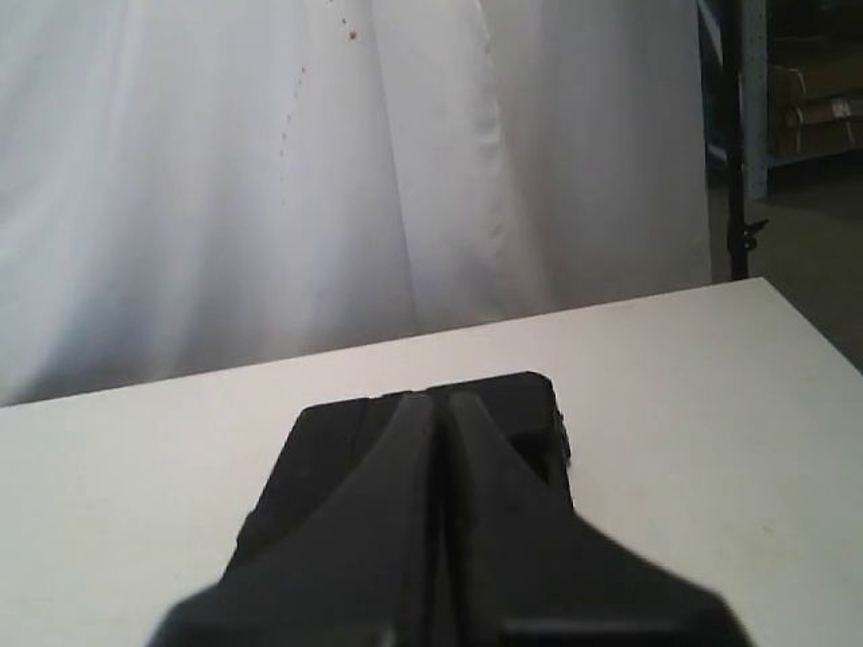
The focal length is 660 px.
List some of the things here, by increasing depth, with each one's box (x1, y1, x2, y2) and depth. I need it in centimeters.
1. black case: [227, 372, 570, 573], 52.8 cm
2. white curtain: [0, 0, 709, 403], 84.2 cm
3. cardboard box: [769, 38, 863, 111], 242.2 cm
4. cardboard box: [783, 92, 863, 129], 246.9 cm
5. cardboard box: [770, 120, 863, 159], 255.9 cm

